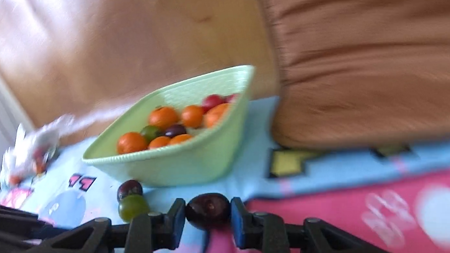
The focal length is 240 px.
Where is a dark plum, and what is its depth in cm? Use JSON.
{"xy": [208, 211], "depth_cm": 12.9}
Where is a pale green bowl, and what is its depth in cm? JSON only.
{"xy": [202, 159], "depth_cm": 18.2}
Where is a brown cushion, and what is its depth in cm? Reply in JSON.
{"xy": [369, 22], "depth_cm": 20.6}
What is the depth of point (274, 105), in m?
0.27
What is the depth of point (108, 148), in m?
0.27
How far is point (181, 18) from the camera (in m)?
0.30
